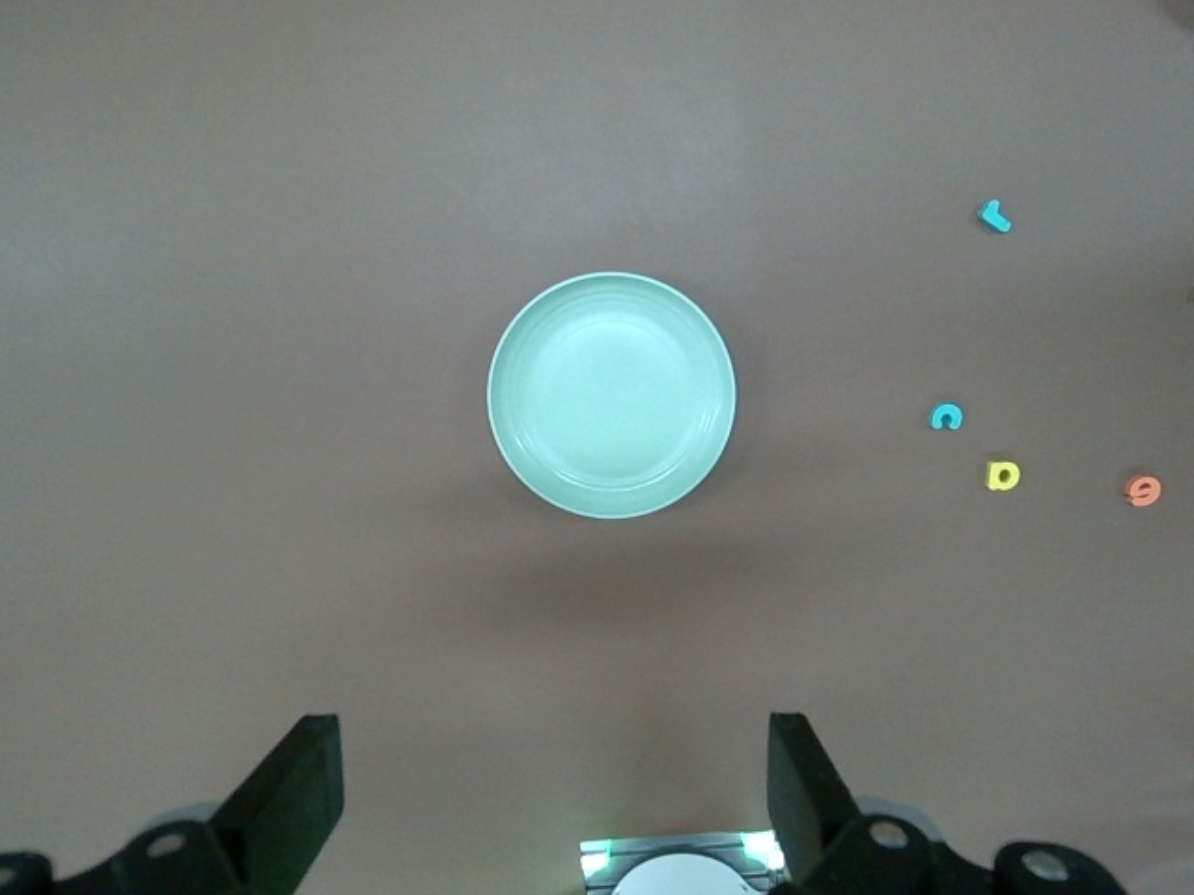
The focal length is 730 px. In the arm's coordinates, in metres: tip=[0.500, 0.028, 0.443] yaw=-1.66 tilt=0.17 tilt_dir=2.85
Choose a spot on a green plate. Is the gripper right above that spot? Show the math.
Green plate: pixel (610, 373)
Where the gripper would land: (607, 398)
Gap right in the image ≈ 0.003 m
Gap up in the image ≈ 0.020 m
Image right, in the arm's axes = (cos(yaw), sin(yaw)) = (cos(-1.66), sin(-1.66)) = (-0.089, -0.996)
Image up, in the arm's axes = (-sin(yaw), cos(yaw)) = (0.996, -0.089)
Move = gap right × image right + gap up × image up = 0.003 × (-0.089, -0.996) + 0.020 × (0.996, -0.089) = (0.020, -0.005) m
Goal = tip + move = (0.500, 0.028) + (0.020, -0.005) = (0.520, 0.023) m
Distance to move = √(0.020² + (-0.005)²) = 0.021 m
Lined up (within 0.02 m)? 0.021 ≥ 0.02, so no
